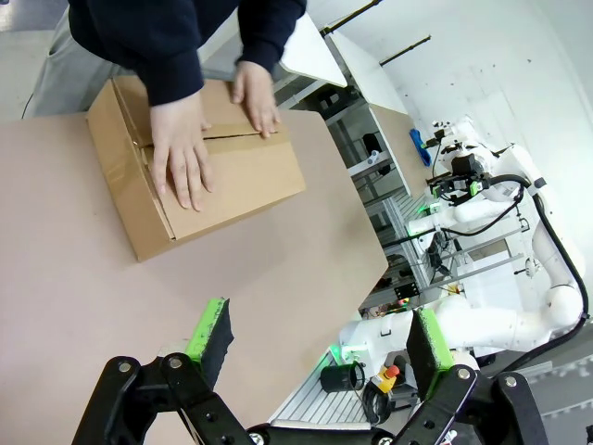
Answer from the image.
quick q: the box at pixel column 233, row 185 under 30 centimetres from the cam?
Nope.
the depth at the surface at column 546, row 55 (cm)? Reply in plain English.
From the viewpoint of this photo, the surface at column 546, row 55 is 199 centimetres away.
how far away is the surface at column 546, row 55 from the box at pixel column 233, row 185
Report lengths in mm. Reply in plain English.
Between the box at pixel column 233, row 185 and the surface at column 546, row 55, the distance is 2985 millimetres.
